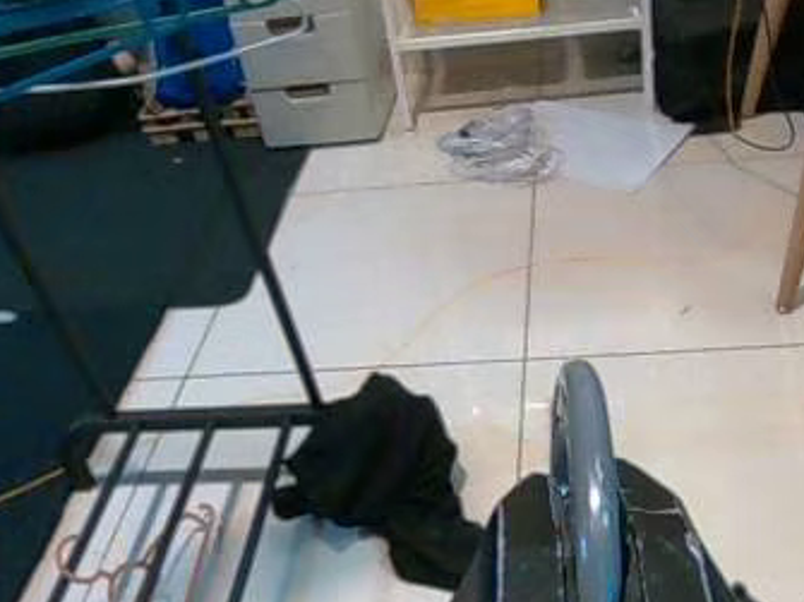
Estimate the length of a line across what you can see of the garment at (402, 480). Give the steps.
True span: about 20.9 cm
Edge pixels: (311, 435), (459, 509)
Apparent span = sqrt((459 - 311)^2 + (509 - 435)^2) = 165 px
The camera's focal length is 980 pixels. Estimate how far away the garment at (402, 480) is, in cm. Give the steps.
Depth = focal length * true span / apparent span = 980 * 20.9 / 165 = 124.1 cm
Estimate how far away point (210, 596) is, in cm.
117.0
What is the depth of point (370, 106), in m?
2.021
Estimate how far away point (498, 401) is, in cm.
142.4
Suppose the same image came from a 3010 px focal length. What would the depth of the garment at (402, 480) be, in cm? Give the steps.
Depth = focal length * true span / apparent span = 3010 * 20.9 / 165 = 381.3 cm
